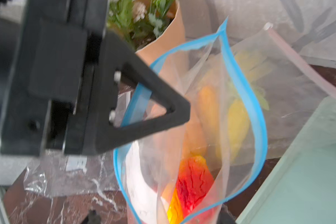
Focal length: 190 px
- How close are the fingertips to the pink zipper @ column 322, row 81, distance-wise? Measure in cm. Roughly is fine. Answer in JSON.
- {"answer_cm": 34}
